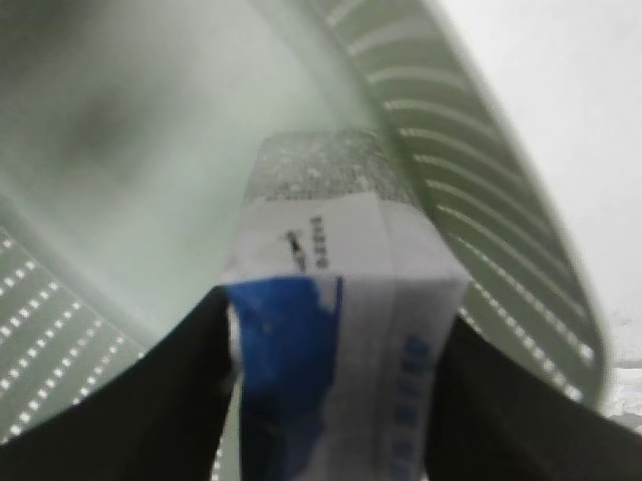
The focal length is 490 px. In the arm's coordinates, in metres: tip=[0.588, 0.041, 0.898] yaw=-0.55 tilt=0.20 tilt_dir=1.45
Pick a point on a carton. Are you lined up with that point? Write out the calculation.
Carton: pixel (331, 301)
Going straight down, the gripper lands at: (318, 325)
Offset right in the image: about 0.005 m
Offset up in the image: about 0.021 m
Image right, in the arm's axes = (cos(yaw), sin(yaw)) = (cos(-0.55), sin(-0.55)) = (0.853, -0.523)
Image up, in the arm's axes = (-sin(yaw), cos(yaw)) = (0.523, 0.853)
Move = offset right * image right + offset up * image up = 0.005 * (0.853, -0.523) + 0.021 * (0.523, 0.853) = (0.015, 0.015) m
Target = tip + move = (0.588, 0.041) + (0.015, 0.015) = (0.603, 0.056) m
Length of the move = sqrt(0.015^2 + 0.015^2) = 0.021 m
Lined up (within 0.02 m)? 0.021 >= 0.02, so no
